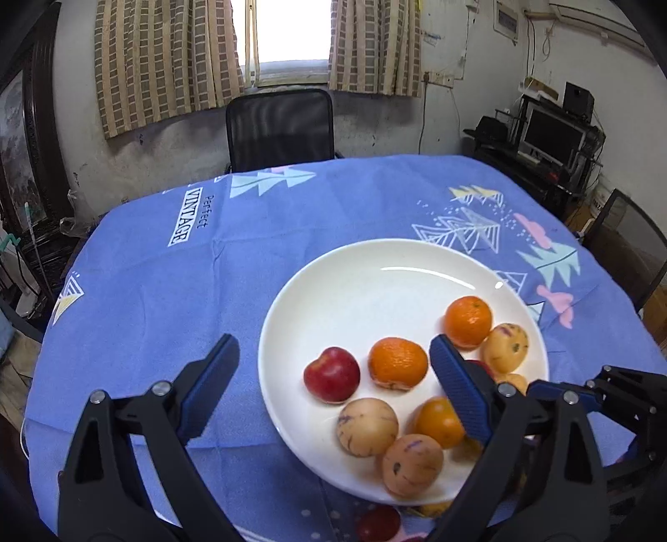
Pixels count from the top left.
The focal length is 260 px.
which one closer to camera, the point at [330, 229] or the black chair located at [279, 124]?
point at [330, 229]

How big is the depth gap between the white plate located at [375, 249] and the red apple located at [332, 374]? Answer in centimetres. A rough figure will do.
11

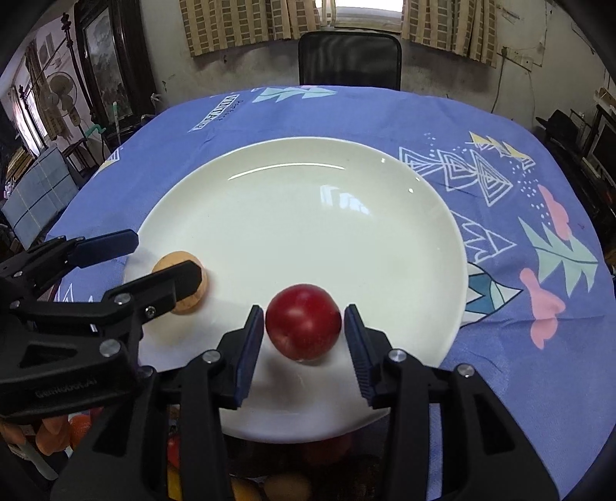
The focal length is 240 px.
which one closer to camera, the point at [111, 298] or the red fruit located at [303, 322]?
point at [111, 298]

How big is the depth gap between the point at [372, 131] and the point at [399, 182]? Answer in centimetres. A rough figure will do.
10

